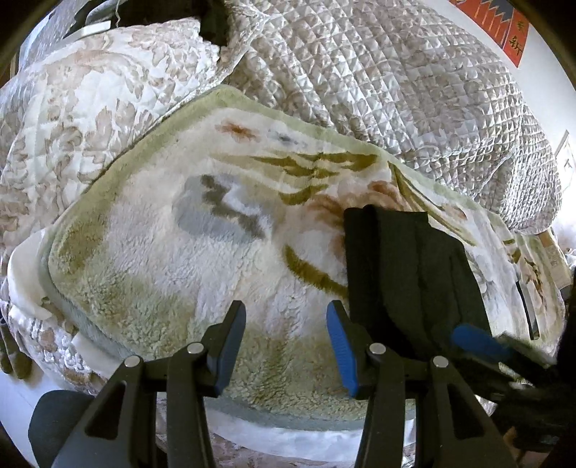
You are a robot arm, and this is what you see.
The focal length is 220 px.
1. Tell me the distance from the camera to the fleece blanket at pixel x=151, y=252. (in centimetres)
14.7
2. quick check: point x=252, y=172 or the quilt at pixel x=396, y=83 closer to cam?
point x=252, y=172
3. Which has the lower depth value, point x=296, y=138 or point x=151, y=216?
point x=151, y=216
